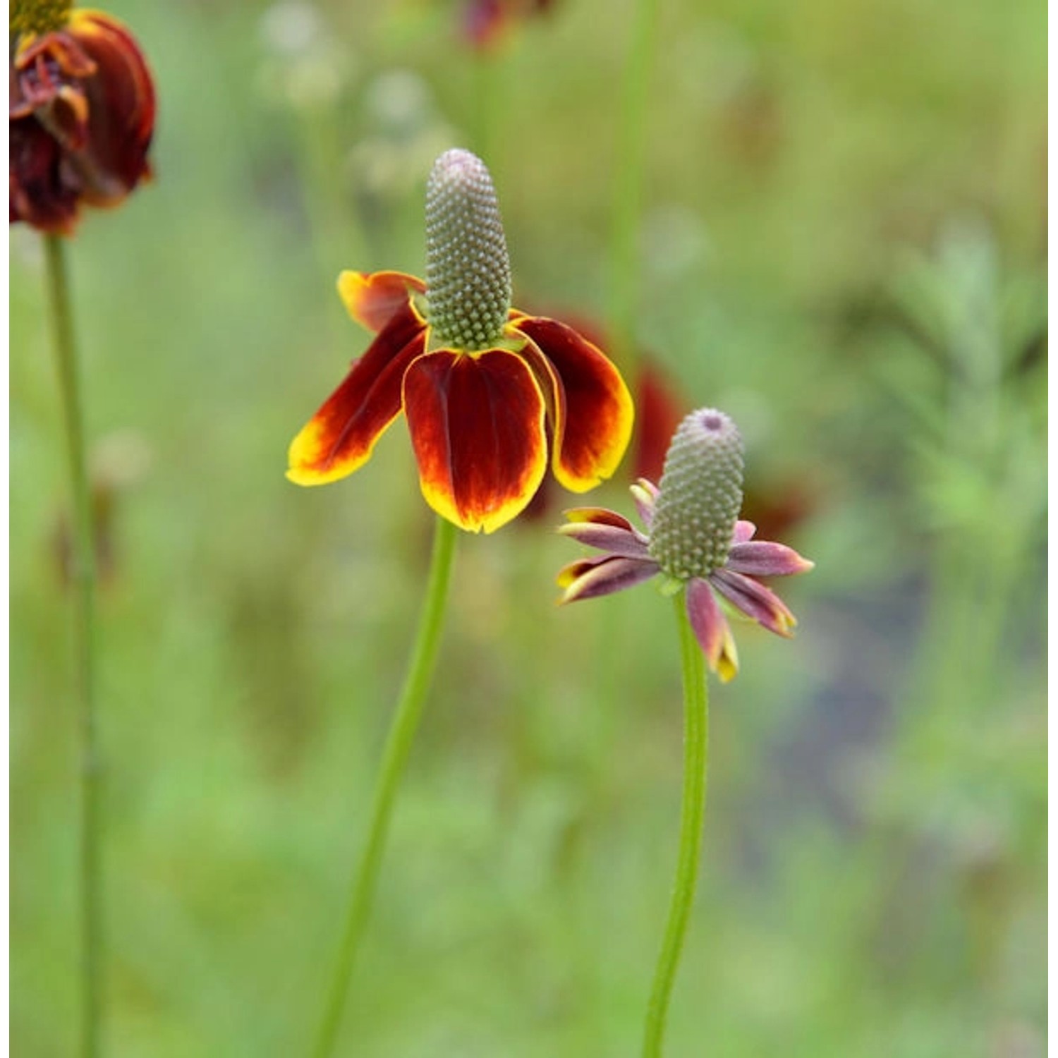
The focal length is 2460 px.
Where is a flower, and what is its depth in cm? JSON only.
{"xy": [467, 374], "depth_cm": 29.3}
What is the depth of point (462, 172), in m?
0.290
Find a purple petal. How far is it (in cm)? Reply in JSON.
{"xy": [711, 630], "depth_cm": 26.7}
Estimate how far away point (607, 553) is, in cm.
28.0
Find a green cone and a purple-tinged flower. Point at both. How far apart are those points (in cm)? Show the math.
Green cone: pixel (465, 253), depth ≈ 28.9 cm
Purple-tinged flower: pixel (690, 542), depth ≈ 27.6 cm
Gap in the image plane ≈ 4.2 cm
Depth gap = 28.9 − 27.6 = 1.3 cm
Distance = √(gap in the image plane² + depth gap²) = √(4.2² + 1.3²) = 4.4 cm
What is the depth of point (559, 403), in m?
0.294
